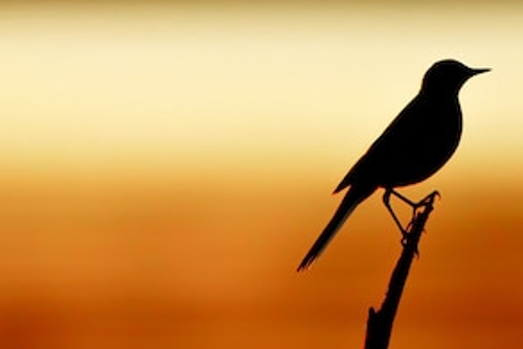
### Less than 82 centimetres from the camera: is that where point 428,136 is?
No

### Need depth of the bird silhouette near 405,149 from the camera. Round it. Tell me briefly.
In this image, the depth of the bird silhouette near 405,149 is roughly 113 centimetres.

